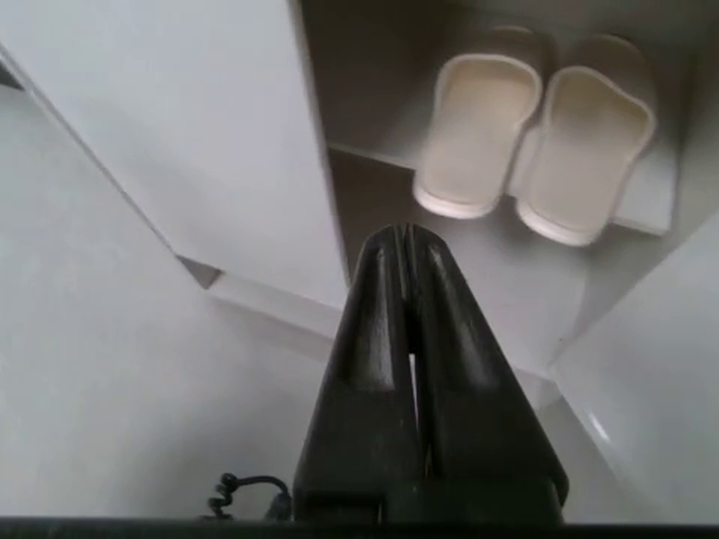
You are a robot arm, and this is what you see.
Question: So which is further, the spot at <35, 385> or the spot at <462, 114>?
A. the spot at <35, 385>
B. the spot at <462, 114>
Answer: A

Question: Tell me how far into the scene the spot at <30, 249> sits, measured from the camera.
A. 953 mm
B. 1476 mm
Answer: A

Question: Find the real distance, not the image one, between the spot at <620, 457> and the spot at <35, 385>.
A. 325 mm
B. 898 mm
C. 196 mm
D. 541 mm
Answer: B

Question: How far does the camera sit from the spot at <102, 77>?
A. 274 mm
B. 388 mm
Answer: B

